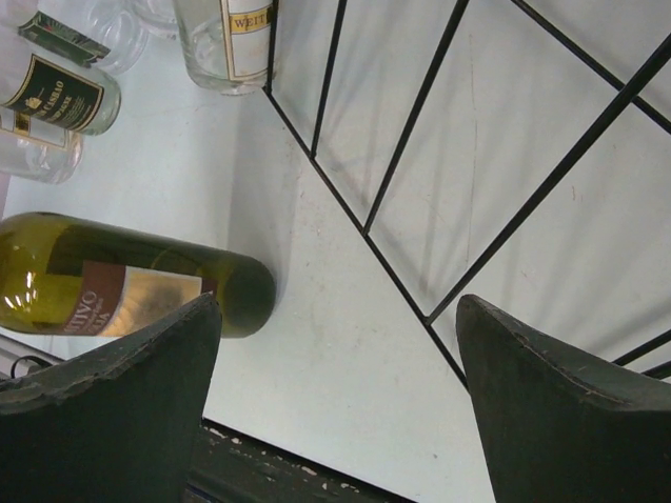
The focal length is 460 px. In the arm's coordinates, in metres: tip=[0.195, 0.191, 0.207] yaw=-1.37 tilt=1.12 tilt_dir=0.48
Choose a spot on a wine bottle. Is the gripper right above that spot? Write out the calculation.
Wine bottle: pixel (60, 274)
Where the gripper would land: (481, 314)
Offset right in the picture ≈ -0.181 m
Offset up in the picture ≈ 0.024 m
Picture right, in the arm's axes = (cos(yaw), sin(yaw)) = (cos(-1.37), sin(-1.37)) = (0.199, -0.980)
Picture up, in the arm's axes = (-sin(yaw), cos(yaw)) = (0.980, 0.199)
Move = offset right × picture right + offset up × picture up = -0.181 × (0.199, -0.980) + 0.024 × (0.980, 0.199) = (-0.012, 0.182) m
Target = tip + move = (0.195, 0.191) + (-0.012, 0.182) = (0.183, 0.373) m
Distance to move = √((-0.012)² + 0.182²) = 0.182 m
Lined up (within 0.02 m)? 0.182 ≥ 0.02, so no
